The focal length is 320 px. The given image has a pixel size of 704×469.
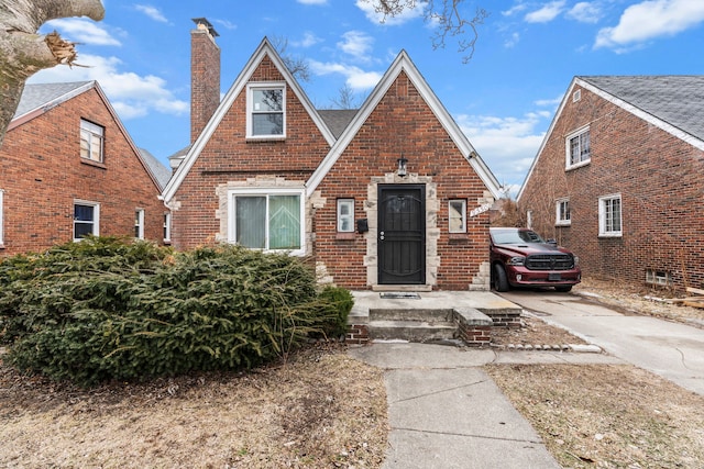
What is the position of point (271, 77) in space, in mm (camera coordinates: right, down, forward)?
(-2221, -4321, 8750)

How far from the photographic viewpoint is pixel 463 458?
228cm

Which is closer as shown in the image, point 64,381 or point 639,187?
point 64,381

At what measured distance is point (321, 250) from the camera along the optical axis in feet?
23.2

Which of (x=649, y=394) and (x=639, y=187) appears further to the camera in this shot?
(x=639, y=187)

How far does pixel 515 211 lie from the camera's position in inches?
749

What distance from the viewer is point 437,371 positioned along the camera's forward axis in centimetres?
373

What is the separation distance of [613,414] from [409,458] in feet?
6.55

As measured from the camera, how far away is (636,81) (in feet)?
40.3

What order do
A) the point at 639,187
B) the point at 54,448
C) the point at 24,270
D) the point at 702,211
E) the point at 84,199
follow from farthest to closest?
the point at 84,199, the point at 639,187, the point at 702,211, the point at 24,270, the point at 54,448

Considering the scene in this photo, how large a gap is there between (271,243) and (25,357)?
5404 millimetres

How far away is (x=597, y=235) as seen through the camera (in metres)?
11.7

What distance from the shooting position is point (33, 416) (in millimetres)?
2902

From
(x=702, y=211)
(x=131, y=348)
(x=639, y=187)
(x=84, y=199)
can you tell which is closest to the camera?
(x=131, y=348)

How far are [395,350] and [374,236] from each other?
10.0ft

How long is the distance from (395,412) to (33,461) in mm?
2741

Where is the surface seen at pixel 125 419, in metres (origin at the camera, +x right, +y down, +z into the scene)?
(-2.02, 1.65, 2.85)

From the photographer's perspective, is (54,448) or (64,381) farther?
(64,381)

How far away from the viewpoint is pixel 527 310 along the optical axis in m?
6.84

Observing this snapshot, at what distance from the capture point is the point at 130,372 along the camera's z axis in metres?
3.27

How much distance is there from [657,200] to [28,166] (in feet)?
62.7

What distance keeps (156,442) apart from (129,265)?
2338mm

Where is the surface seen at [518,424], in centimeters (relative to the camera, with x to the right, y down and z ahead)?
(141, 161, 269)
